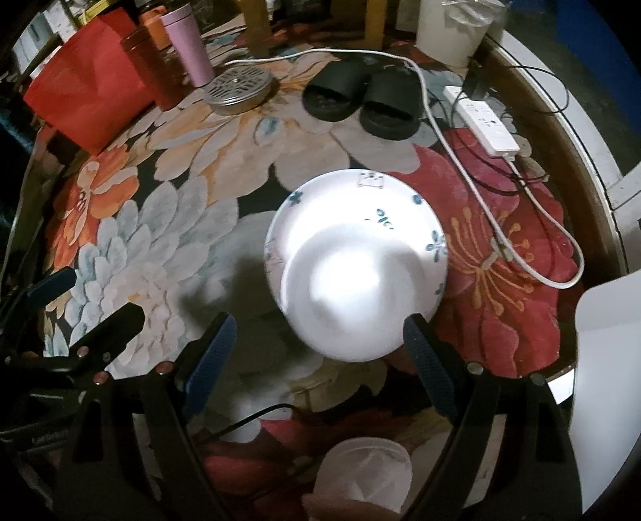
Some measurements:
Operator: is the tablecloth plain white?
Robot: No, the tablecloth has a colourful print of large flowers.
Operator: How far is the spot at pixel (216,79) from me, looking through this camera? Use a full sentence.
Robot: The estimated depth of the spot at pixel (216,79) from the camera is 0.38 m.
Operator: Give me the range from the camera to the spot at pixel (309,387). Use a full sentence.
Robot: Along the camera's viewing axis, the spot at pixel (309,387) is 0.24 m out.
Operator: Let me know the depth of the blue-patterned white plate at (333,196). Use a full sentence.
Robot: The photo places the blue-patterned white plate at (333,196) at a depth of 0.27 m.
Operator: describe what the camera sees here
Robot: A white bowl with small blue floral designs sits on a flower-print tablecloth between black gripper arms, with a white power strip and cable, two black cylindrical objects, a round metal tin, a red bag and some bottles around it.
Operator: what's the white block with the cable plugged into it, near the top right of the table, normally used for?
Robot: It's a power strip, used to plug in and power several electrical devices from one outlet.
